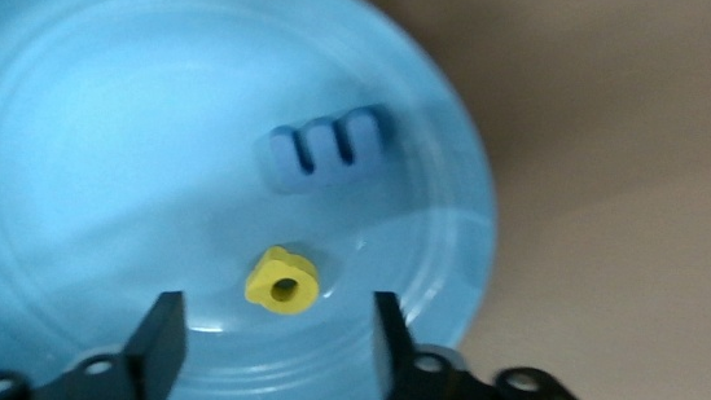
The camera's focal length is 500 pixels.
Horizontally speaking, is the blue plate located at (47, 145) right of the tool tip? no
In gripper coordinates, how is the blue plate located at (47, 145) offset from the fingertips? left 8.1 cm, up 5.4 cm, forward 1.4 cm
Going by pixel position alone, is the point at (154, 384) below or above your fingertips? below
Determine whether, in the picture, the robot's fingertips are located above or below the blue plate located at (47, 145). below
